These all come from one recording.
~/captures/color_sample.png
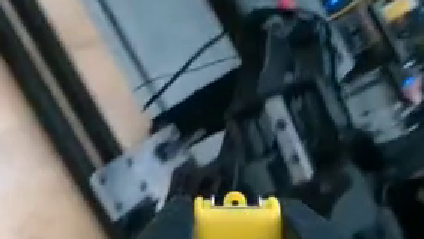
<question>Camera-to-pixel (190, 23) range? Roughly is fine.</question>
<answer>The scene depth at pixel (190, 23) is 3011 mm.</answer>
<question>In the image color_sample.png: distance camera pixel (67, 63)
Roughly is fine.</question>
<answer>The picture puts pixel (67, 63) at a depth of 504 mm.</answer>
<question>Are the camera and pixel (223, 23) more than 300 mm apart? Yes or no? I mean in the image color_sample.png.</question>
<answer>yes</answer>
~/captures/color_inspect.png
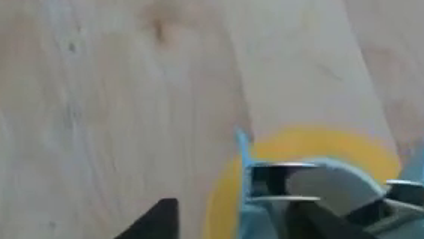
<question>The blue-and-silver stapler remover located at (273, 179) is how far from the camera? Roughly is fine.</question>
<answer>The estimated depth of the blue-and-silver stapler remover located at (273, 179) from the camera is 122 mm.</answer>
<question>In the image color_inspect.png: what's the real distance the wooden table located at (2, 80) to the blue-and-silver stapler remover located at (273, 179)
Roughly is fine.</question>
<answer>The Euclidean distance from the wooden table located at (2, 80) to the blue-and-silver stapler remover located at (273, 179) measures 99 mm.</answer>
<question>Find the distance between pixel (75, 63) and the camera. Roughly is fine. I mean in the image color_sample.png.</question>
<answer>Measured from the camera, pixel (75, 63) is 544 mm away.</answer>
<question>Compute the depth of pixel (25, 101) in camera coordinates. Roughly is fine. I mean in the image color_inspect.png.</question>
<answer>The camera is separated from pixel (25, 101) by 160 mm.</answer>
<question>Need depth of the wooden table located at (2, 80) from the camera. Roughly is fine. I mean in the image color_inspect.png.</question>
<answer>From where the picture was taken, the wooden table located at (2, 80) is about 162 mm away.</answer>
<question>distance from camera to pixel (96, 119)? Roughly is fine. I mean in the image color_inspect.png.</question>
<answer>Pixel (96, 119) sits 159 mm from the camera.</answer>
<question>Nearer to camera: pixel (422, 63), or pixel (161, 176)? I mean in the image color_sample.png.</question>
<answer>Comparing pixel (422, 63) with pixel (161, 176), the nearer to the camera is pixel (161, 176).</answer>
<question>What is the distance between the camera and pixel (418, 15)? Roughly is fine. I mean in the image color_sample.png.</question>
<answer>Measured from the camera, pixel (418, 15) is 3599 mm away.</answer>
